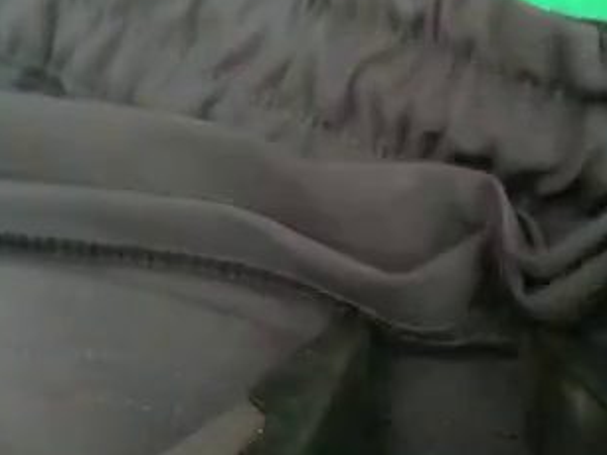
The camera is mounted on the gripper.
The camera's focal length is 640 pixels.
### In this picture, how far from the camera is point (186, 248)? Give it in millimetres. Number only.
114

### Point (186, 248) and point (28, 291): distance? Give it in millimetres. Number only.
30

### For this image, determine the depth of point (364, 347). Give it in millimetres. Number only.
94

